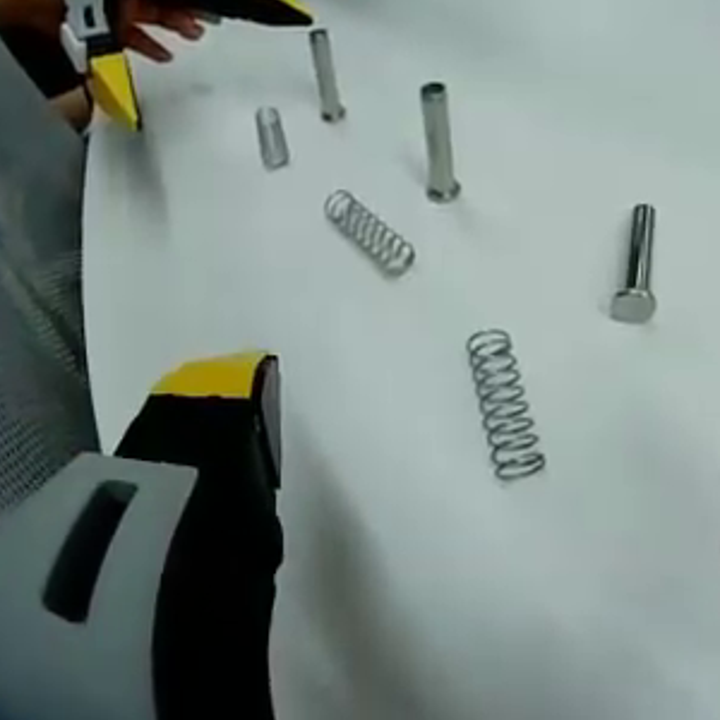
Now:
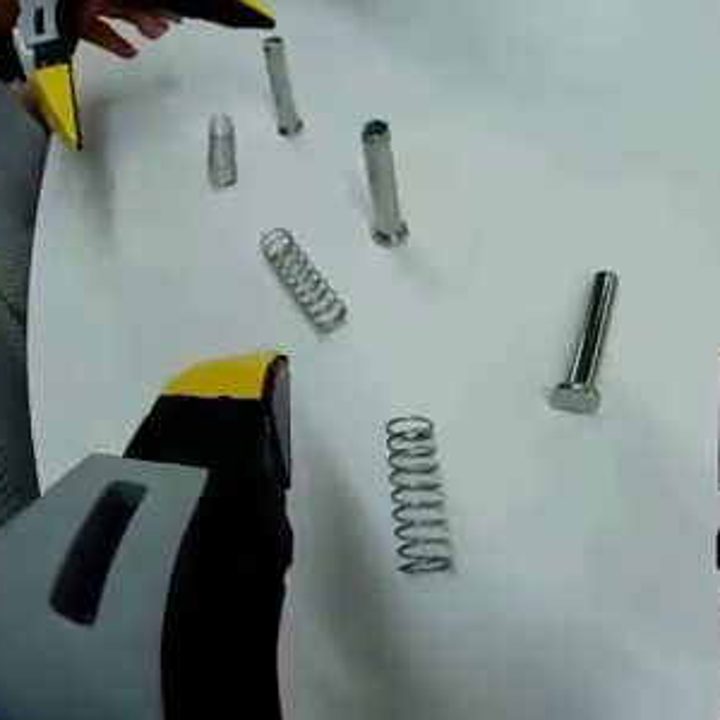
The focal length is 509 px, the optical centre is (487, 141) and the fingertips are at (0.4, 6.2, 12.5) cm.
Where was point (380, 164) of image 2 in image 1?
[437, 123]
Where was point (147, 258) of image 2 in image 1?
[207, 232]
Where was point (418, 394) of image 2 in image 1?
[490, 317]
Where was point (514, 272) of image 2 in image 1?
[560, 214]
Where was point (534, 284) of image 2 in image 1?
[579, 221]
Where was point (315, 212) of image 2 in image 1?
[370, 179]
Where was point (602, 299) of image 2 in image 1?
[643, 225]
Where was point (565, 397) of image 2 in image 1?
[624, 304]
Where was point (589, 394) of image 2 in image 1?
[646, 298]
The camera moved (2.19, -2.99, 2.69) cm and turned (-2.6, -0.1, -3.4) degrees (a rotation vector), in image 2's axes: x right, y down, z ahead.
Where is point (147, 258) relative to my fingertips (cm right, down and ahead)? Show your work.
Match in image 1: (207, 232)
Lens distortion: too large to triangulate
Estimated depth ≈ 20.5 cm
Right of the camera ≈ -16.7 cm
Down from the camera ≈ 5.7 cm
From the fingertips = (right, down, depth) − fingertips = (-16.7, 5.7, 20.5) − (0.4, 6.2, 12.5) = (-17.1, -0.5, 8.0) cm
Between the fingers? no
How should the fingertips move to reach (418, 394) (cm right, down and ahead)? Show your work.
Match in image 1: (490, 317)
Lens distortion: too large to triangulate
Estimated depth ≈ 16.2 cm
Right of the camera ≈ -2.4 cm
Down from the camera ≈ 8.9 cm
From the fingertips = (right, down, depth) − fingertips = (-2.4, 8.9, 16.2) − (0.4, 6.2, 12.5) = (-2.8, 2.7, 3.7) cm
Between the fingers? no
